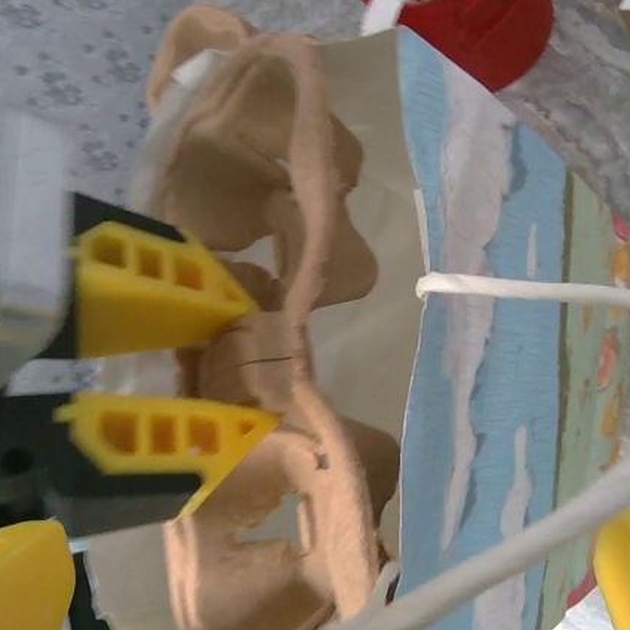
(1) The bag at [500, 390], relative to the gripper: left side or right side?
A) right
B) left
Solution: A
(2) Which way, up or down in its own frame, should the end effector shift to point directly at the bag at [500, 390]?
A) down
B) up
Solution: A
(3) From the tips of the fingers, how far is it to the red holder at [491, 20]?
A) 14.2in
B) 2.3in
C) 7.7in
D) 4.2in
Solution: A
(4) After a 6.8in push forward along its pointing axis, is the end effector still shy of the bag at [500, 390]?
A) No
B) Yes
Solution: A
